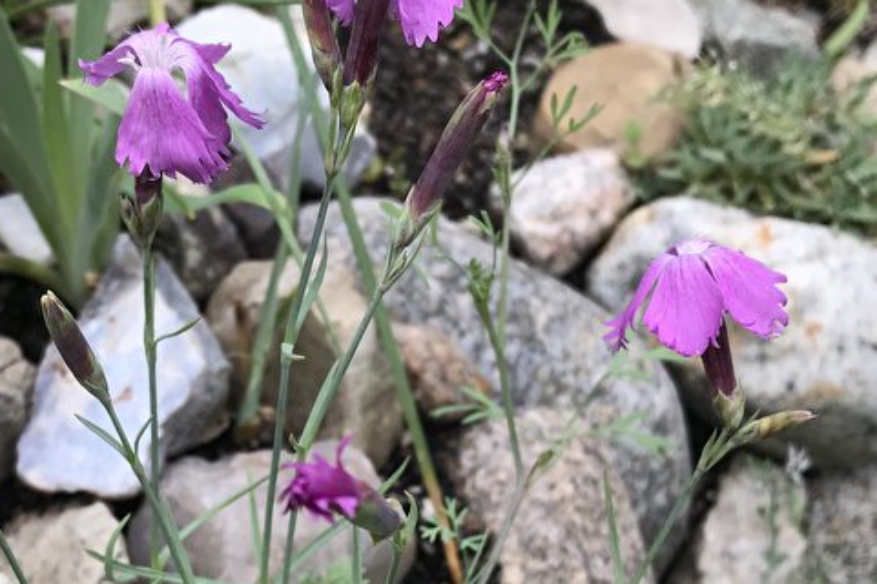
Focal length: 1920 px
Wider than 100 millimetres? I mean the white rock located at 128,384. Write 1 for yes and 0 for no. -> 0
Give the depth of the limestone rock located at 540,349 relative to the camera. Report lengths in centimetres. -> 57.1
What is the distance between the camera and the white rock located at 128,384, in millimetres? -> 509
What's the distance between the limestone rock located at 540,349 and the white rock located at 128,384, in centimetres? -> 13.3
